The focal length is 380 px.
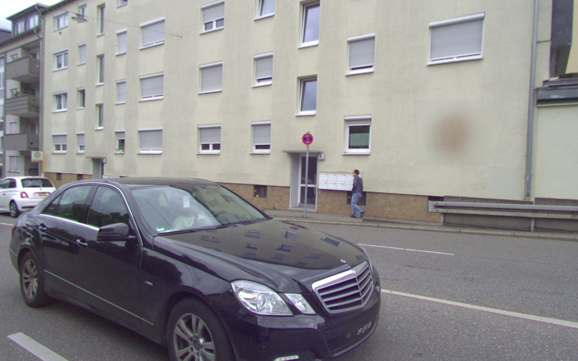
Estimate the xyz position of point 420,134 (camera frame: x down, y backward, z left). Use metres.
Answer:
(-1.50, -12.79, -4.40)

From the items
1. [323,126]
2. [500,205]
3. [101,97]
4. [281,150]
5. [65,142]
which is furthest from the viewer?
[65,142]

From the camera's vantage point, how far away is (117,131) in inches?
887

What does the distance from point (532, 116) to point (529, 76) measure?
3.79ft

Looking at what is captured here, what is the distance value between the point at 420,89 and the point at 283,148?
18.9 ft

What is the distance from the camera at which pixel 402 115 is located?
43.1 ft

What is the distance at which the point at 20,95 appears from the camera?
27833mm

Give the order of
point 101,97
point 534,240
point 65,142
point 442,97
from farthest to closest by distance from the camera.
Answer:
point 65,142 > point 101,97 > point 442,97 > point 534,240

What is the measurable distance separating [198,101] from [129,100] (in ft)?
19.4

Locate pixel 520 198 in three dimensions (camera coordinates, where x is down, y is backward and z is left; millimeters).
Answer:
(497, -11275, -6750)

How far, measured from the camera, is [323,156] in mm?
14715

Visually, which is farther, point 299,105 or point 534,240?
point 299,105

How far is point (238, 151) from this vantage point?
56.4 feet

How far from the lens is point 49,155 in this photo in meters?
27.3

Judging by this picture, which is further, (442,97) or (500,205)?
(442,97)

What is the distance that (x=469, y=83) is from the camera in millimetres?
11949

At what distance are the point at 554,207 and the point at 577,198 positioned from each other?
51 centimetres

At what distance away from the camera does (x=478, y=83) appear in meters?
11.9

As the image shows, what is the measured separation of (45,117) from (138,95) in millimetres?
11309

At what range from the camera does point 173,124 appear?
19.7 m

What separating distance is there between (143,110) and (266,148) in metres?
8.86

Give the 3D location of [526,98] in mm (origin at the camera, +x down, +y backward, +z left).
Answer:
(-2323, -11181, -6878)

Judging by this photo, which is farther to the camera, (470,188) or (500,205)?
(470,188)
